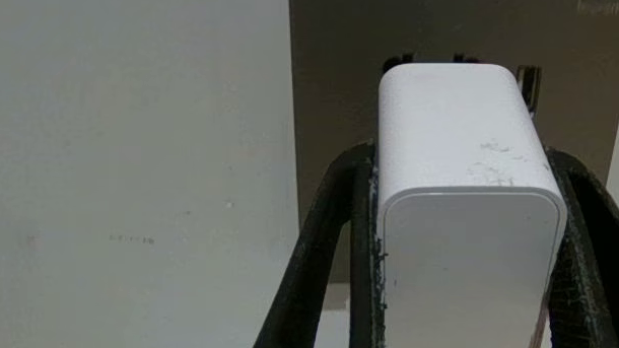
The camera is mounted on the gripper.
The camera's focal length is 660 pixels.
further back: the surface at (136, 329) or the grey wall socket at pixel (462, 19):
The surface at (136, 329).
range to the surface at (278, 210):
20 centimeters.
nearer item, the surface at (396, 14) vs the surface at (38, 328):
The surface at (396, 14).
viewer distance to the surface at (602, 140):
18 centimeters.
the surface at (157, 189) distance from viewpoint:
20 centimeters.
